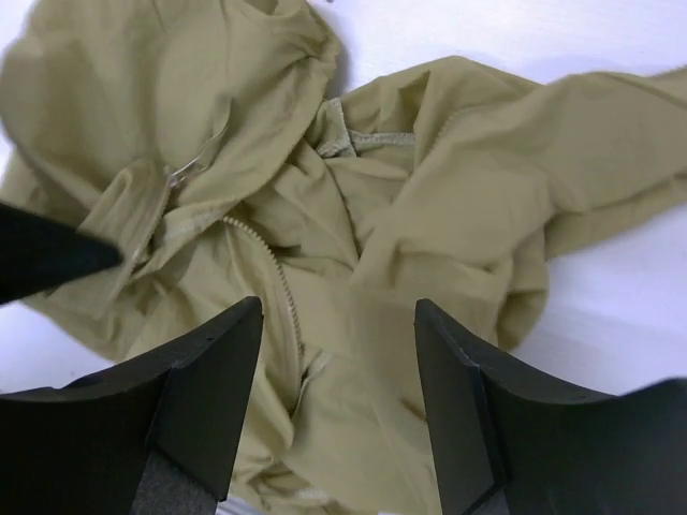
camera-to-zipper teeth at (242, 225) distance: 26.8 cm
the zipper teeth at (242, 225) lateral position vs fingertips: left by 6.5 cm
